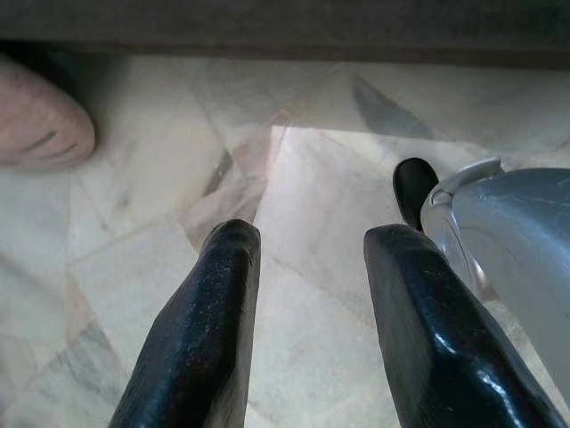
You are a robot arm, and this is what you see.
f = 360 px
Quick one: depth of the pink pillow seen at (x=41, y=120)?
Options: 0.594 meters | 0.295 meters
0.594 meters
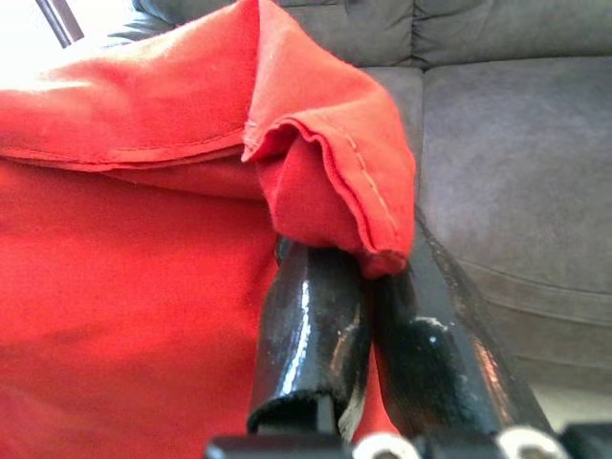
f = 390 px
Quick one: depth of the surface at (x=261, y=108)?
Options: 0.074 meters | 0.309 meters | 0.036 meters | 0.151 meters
0.074 meters
